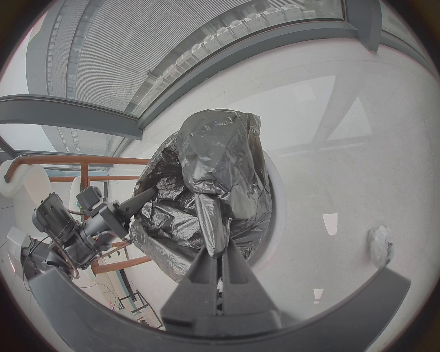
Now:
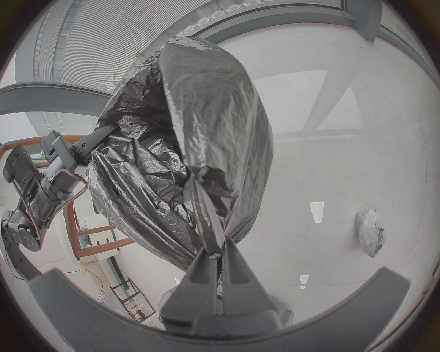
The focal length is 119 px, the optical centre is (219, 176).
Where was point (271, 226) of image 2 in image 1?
[285, 240]
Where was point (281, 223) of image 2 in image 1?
[295, 236]
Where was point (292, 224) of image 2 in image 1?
[306, 237]
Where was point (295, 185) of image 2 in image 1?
[308, 198]
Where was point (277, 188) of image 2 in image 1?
[290, 202]
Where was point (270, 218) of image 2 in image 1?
[284, 232]
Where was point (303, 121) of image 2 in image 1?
[313, 133]
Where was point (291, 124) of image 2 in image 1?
[301, 137]
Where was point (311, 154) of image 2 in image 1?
[323, 166]
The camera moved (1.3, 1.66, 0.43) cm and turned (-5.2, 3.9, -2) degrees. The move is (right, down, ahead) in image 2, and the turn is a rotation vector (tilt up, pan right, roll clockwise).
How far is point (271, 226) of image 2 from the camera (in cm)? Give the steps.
Match in image 1: (285, 240)
Lens distortion: too large to triangulate
Estimated depth ≈ 30.5 cm
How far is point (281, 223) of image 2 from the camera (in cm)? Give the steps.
Match in image 1: (295, 236)
Lens distortion: too large to triangulate
Estimated depth ≈ 29.2 cm
